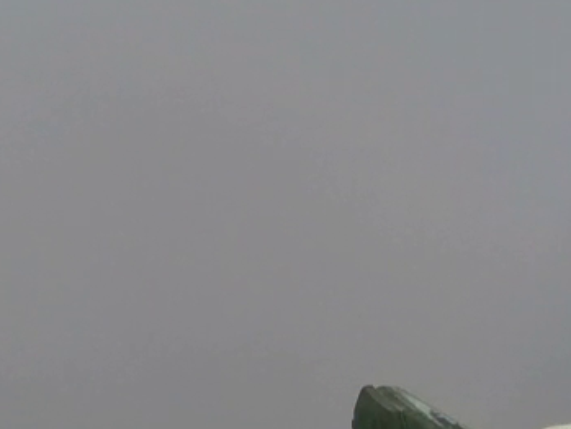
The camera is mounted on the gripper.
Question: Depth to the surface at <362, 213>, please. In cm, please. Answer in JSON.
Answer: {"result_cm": 69.5}

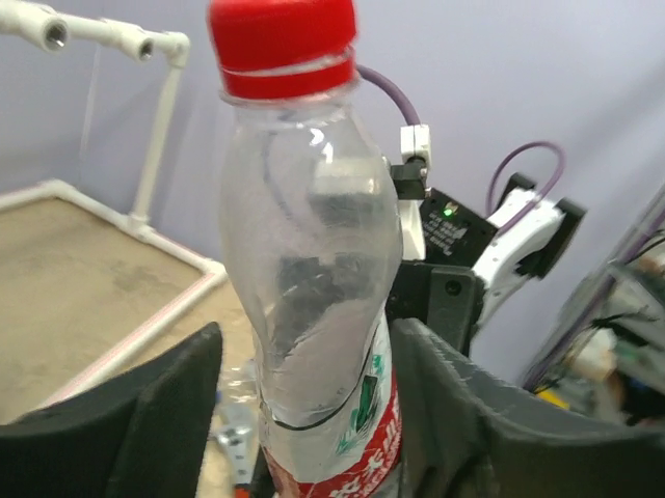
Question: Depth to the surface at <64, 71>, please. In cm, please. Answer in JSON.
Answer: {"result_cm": 82.7}

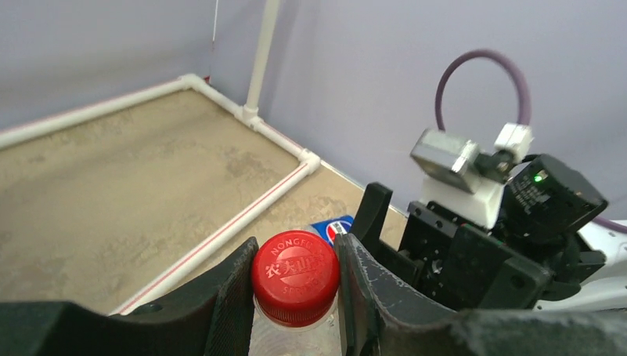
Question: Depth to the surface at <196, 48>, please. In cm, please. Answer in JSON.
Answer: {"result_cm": 83.8}

